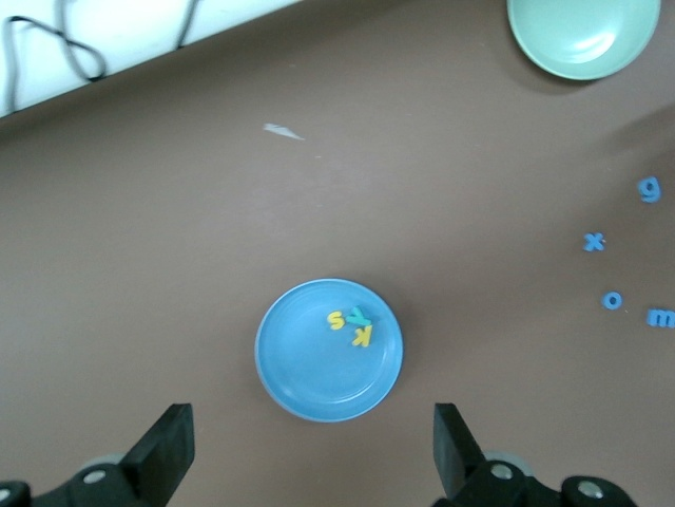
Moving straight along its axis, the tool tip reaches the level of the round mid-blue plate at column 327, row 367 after 39.4 cm.
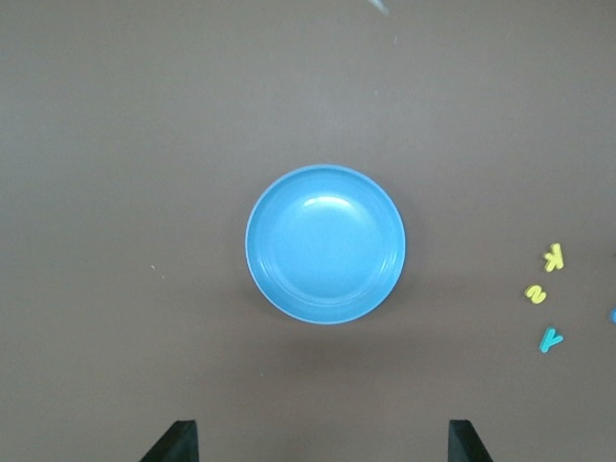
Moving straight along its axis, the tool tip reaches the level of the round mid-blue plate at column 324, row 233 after 38.4 cm.
